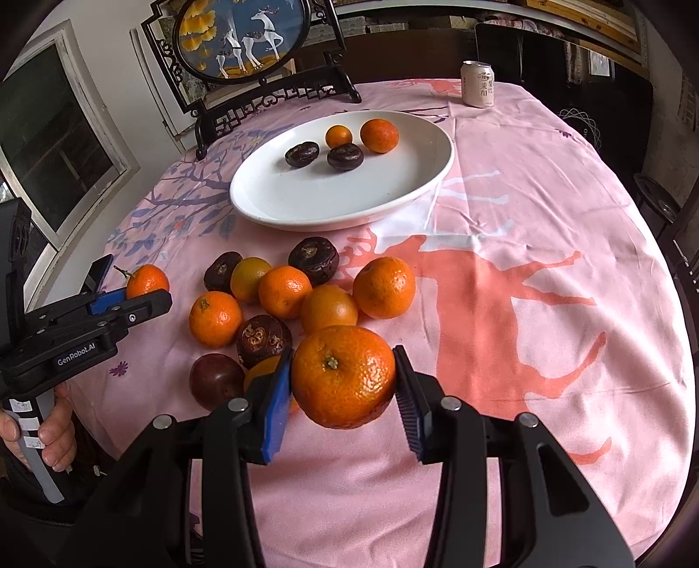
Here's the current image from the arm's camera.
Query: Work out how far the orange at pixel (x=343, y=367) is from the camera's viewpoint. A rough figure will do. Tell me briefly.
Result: Estimated at 95 mm.
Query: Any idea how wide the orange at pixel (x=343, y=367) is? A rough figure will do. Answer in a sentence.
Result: It's about 40 mm across.
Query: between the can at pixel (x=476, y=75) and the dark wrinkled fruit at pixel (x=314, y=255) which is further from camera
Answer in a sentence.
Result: The more distant is the can.
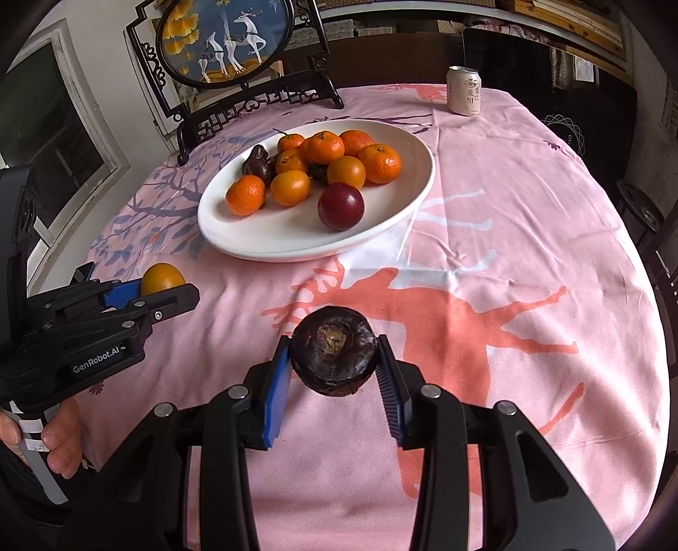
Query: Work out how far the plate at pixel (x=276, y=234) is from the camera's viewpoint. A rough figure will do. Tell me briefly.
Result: Estimated at 236 mm.
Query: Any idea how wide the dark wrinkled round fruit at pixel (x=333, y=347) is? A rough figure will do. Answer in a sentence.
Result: It's about 37 mm across.
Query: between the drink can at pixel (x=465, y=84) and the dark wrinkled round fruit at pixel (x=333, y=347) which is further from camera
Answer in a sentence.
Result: The more distant is the drink can.
